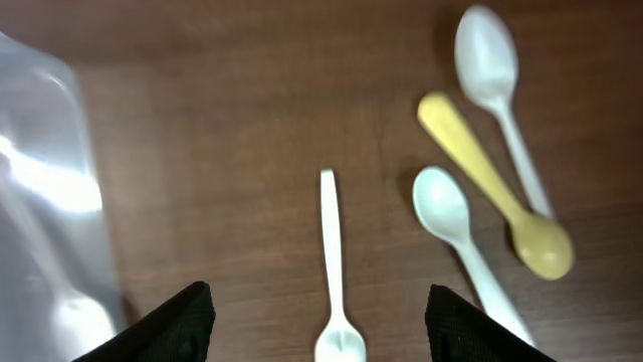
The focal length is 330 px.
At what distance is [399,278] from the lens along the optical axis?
0.749 ft

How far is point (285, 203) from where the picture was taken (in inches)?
8.74

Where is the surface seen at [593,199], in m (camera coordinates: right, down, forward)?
(0.193, 0.014, 0.227)

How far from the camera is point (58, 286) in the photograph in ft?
0.723

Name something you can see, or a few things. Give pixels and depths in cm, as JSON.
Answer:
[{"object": "yellow spoon", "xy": [493, 191], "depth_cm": 22.3}, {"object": "loose white spoon", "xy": [332, 262], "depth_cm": 22.5}]

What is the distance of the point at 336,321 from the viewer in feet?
0.751

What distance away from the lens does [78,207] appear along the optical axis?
0.712ft

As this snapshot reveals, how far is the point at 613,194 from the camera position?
227 mm

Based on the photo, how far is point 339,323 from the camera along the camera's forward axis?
0.229 m

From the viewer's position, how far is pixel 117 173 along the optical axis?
0.713ft

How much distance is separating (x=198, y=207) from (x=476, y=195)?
0.191 metres

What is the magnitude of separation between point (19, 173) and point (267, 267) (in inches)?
6.86

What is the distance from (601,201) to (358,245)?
0.572ft

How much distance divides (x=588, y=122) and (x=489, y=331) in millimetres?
228

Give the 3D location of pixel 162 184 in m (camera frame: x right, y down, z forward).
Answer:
(-0.105, 0.003, 0.219)
